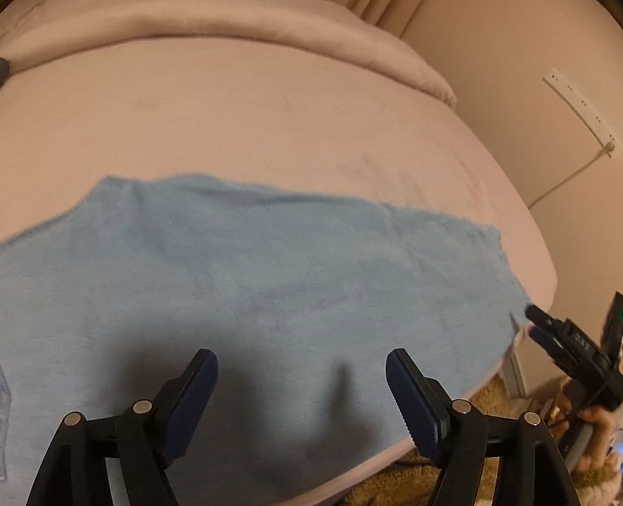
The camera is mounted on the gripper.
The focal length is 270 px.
Q: Which is nearer to us in this shot, the pink bed @ [262, 125] or the surface at [117, 238]?
A: the surface at [117, 238]
Q: Estimate the distance between the camera and the surface at [323, 218]. Round it.
A: The camera is 23 cm from the surface at [323, 218].
Q: Compared with the surface at [241, 347], is the surface at [457, 316] closer to the camera? Write 1 for yes and 0 for no.
A: 0
Q: How far does the camera sit from the surface at [256, 225]? Round it.
A: It's roughly 20 cm from the lens.
Q: Estimate the true distance between the surface at [392, 79] and the pink bed @ [262, 125]. Round it.
A: They're about 53 cm apart.
Q: Estimate the camera's range to the surface at [353, 351]. Round it.
A: That's 18 cm.
Q: distance from camera to the surface at [392, 79]? Round it.
A: Close to 60 cm.
Q: What's the 3D distance the surface at [256, 225] to the surface at [457, 316]? Round it.
A: Looks like 20 cm.
